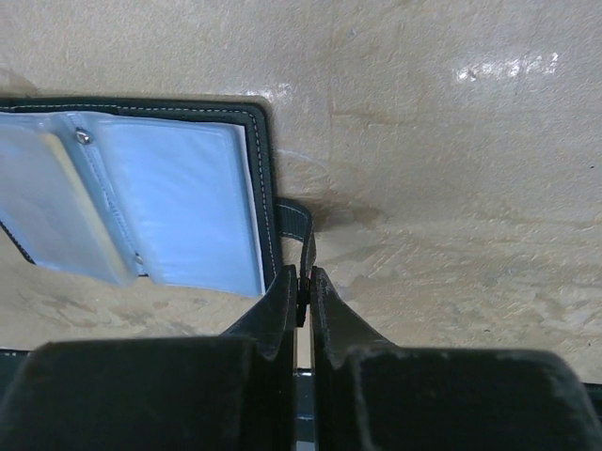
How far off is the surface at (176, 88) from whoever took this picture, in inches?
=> 5.2 inches
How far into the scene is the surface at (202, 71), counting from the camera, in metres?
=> 0.127 metres
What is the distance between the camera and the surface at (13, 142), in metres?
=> 0.153 metres
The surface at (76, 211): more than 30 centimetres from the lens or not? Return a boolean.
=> false
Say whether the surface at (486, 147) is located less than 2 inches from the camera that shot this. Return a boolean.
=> false
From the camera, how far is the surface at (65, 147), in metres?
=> 0.149 metres
